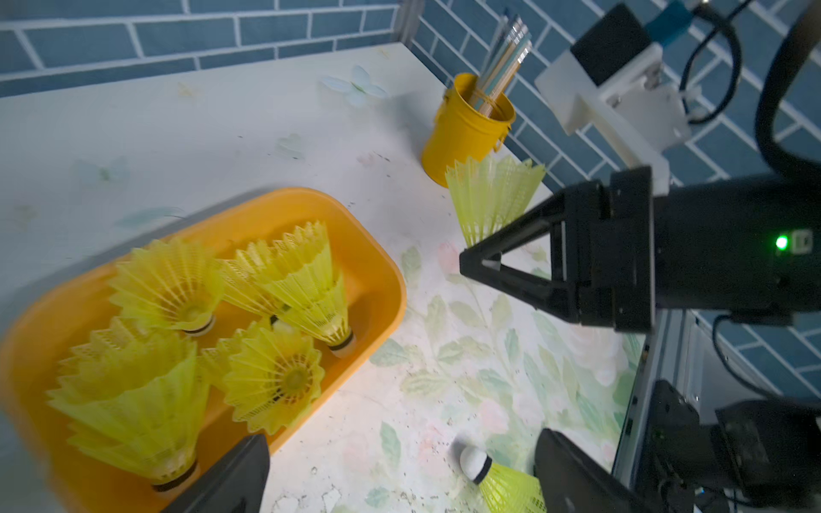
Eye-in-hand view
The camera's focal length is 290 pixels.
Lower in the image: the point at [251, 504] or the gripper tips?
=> In the image, the point at [251, 504] appears lower than the gripper tips.
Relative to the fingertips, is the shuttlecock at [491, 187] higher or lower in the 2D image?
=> In the 2D image, the shuttlecock at [491, 187] appears higher than the fingertips.
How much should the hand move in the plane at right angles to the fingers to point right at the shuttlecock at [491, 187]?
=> 62 mm to the right and 49 mm up.
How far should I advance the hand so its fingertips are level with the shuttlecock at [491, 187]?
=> Around 137 mm forward.
